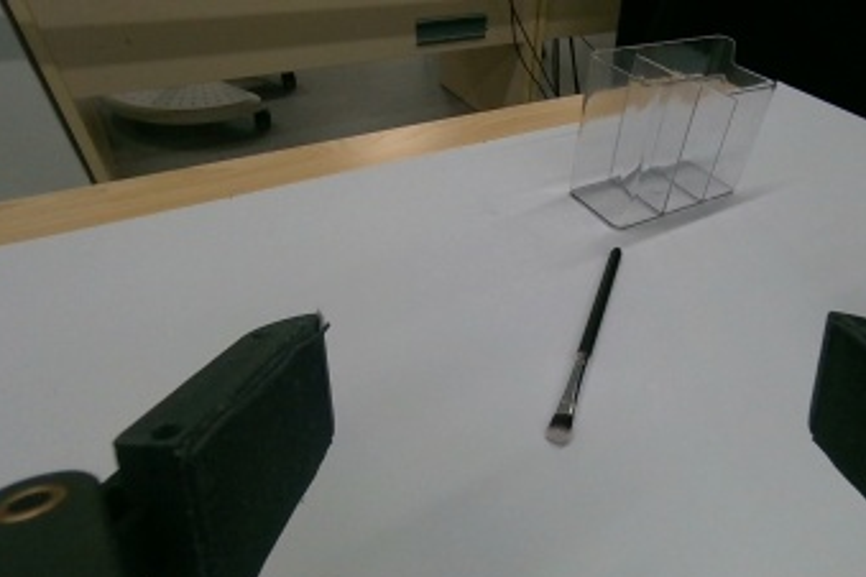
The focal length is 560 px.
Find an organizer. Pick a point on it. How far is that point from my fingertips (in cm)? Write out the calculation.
Where the fingertips would meet: at (561, 342), depth ≈ 11.4 cm
Organizer: at (678, 105), depth ≈ 33.3 cm
Ahead = object depth - fingertip depth = 33.3 - 11.4 = 21.9 cm
Right of the fingertips ≈ 8.9 cm
Down from the fingertips ≈ -12.8 cm
Straight-line distance = √(ahead² + right² + down²) = √(21.9² + 8.9² + (-12.8)²) = 26.9 cm
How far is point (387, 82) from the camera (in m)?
2.142
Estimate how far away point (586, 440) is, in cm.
25.0
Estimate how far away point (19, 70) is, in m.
1.043
